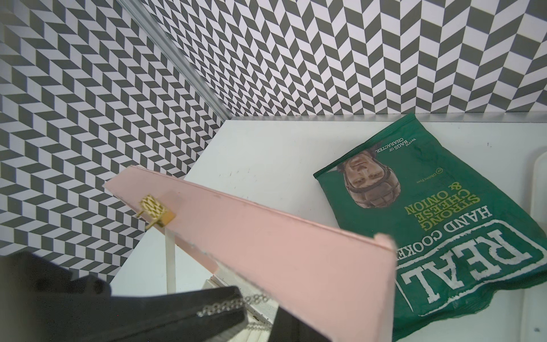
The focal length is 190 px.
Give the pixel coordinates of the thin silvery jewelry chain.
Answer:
(224, 307)

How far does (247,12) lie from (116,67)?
362mm

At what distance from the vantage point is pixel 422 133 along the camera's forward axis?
31.7 centimetres

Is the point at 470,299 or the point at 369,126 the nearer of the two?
the point at 470,299

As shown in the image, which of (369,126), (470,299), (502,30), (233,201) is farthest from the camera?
(369,126)

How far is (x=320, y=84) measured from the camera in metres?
0.39

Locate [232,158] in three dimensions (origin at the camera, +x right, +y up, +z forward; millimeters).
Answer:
(-155, 53, 530)

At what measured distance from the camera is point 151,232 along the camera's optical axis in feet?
1.71

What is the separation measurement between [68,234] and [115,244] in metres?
0.10

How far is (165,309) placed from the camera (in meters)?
0.07

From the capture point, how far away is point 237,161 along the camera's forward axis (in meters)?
0.51

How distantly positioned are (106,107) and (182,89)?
19.7 centimetres

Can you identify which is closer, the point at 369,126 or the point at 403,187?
the point at 403,187

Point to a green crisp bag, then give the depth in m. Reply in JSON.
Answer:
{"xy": [429, 221], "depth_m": 0.242}

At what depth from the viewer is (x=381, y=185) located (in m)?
0.29

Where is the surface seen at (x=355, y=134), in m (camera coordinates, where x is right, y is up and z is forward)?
(0.139, 0.089, 0.398)

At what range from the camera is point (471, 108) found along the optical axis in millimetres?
291

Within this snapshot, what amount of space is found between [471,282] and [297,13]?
0.40 meters

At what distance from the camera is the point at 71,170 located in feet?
1.40
